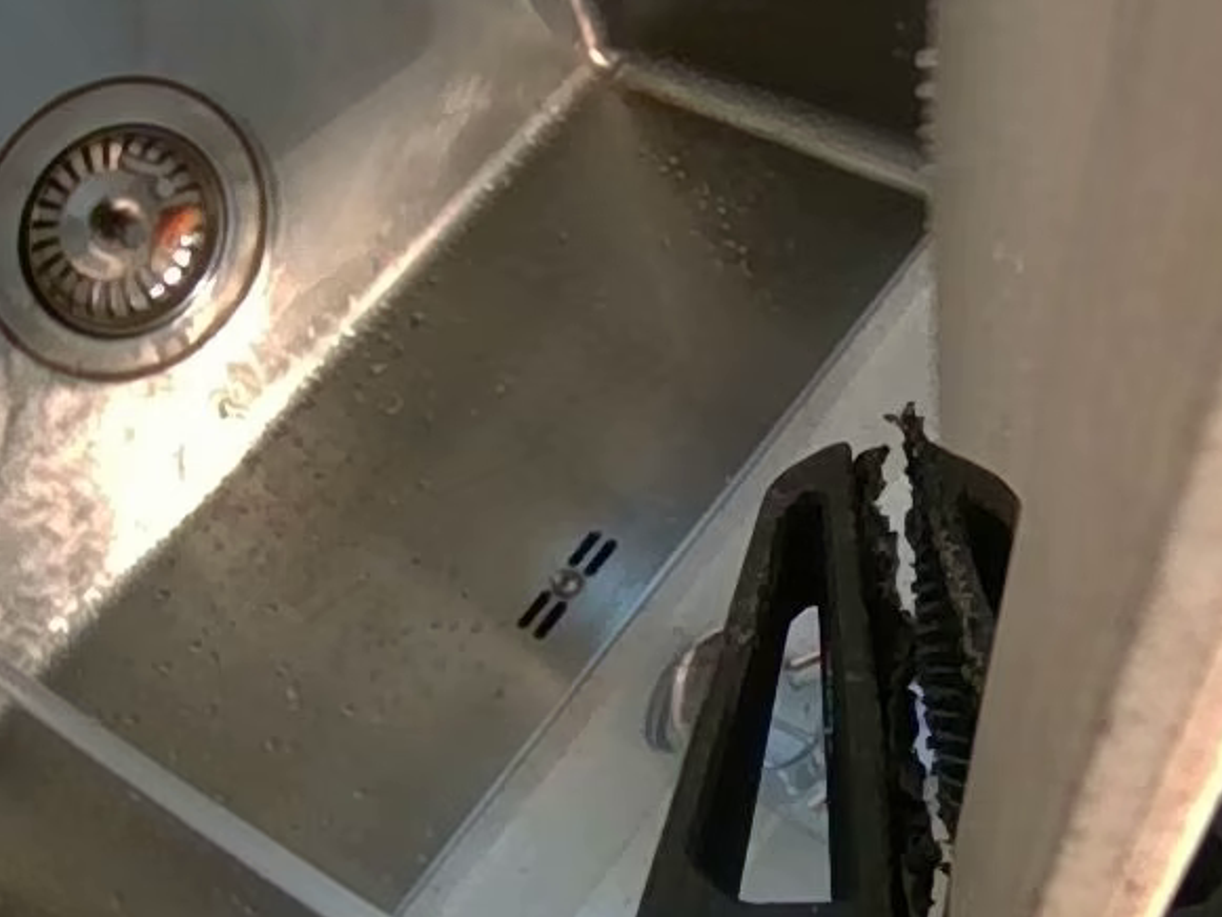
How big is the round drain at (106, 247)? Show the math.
Real size: about 11.4 cm
Opposite edges: (35, 354), (205, 100)
Apparent size = sqrt((205 - 35)^2 + (354 - 100)^2) = 306 px
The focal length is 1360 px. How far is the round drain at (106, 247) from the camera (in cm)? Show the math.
Depth = focal length * real size / apparent size = 1360 * 11.4 / 306 = 50.7 cm
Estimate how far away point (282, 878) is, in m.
0.489
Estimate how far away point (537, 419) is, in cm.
57.5
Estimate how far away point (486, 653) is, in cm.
52.8
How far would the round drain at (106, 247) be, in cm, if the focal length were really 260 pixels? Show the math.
Depth = focal length * real size / apparent size = 260 * 11.4 / 306 = 9.7 cm
